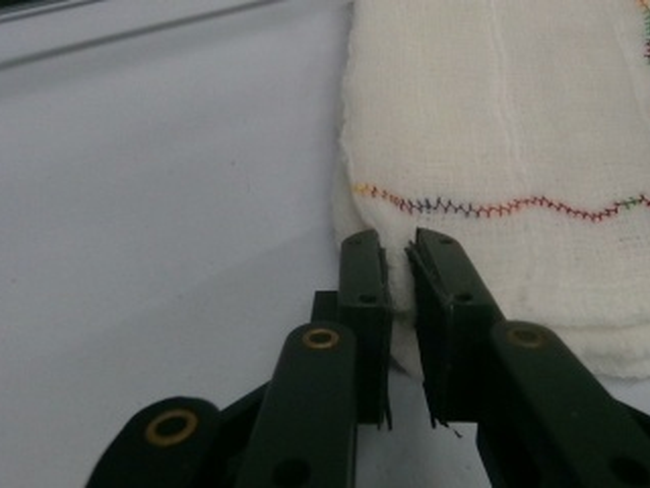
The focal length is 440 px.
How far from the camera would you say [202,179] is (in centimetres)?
12.8

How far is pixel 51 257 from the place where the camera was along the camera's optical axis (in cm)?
11.4

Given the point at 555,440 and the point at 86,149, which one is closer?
the point at 555,440

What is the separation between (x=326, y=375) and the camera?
0.061 m

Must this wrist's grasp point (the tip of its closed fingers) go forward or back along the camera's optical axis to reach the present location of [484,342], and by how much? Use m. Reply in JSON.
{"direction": "back", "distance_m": 0.044}

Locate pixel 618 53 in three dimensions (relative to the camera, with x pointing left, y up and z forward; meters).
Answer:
(-0.098, 0.064, 0.141)

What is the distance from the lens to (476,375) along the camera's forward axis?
71mm

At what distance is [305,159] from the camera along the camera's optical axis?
135mm

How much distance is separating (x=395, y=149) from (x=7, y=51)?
0.127m

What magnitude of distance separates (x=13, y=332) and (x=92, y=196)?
0.039 meters

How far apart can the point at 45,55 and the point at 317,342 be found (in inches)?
5.37

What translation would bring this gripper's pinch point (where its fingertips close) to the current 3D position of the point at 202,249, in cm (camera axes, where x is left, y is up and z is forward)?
(4.9, 0.6, 0.6)

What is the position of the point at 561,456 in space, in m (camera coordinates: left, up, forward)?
(-0.026, -0.023, 0.047)

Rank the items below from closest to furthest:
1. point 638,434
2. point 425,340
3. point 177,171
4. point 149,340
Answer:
point 638,434 → point 425,340 → point 149,340 → point 177,171

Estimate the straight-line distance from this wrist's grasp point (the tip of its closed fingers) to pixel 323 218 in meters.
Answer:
0.026

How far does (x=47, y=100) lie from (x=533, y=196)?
13.9cm

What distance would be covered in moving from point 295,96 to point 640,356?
12.1cm

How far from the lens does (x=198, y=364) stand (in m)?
0.106

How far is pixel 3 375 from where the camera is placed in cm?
10.1

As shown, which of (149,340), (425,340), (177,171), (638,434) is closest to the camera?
(638,434)

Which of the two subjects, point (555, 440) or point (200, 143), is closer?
point (555, 440)

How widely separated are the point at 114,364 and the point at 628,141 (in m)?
0.146

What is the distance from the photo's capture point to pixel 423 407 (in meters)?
0.103

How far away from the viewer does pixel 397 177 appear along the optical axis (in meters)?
0.099

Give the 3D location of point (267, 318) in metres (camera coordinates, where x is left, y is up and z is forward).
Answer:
(0.014, -0.019, 0.112)

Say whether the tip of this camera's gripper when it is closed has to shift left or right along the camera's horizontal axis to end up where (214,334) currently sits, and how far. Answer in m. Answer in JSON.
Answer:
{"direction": "left", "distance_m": 0.043}
